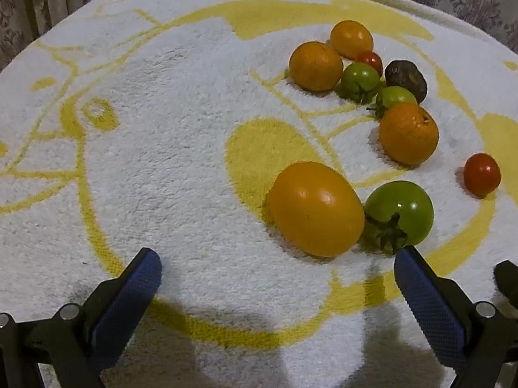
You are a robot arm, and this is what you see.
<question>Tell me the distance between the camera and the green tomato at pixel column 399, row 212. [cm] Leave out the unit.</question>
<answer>11.2</answer>
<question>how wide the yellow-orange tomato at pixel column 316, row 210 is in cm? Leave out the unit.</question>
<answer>3.3</answer>
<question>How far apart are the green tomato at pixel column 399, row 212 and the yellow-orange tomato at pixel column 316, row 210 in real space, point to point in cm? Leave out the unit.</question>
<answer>3.7</answer>
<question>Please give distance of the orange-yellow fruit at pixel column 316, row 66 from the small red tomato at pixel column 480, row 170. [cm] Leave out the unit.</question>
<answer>12.9</answer>
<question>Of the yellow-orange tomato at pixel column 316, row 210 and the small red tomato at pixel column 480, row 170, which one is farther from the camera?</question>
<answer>small red tomato</answer>
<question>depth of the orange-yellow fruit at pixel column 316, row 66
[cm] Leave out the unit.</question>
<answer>18.6</answer>
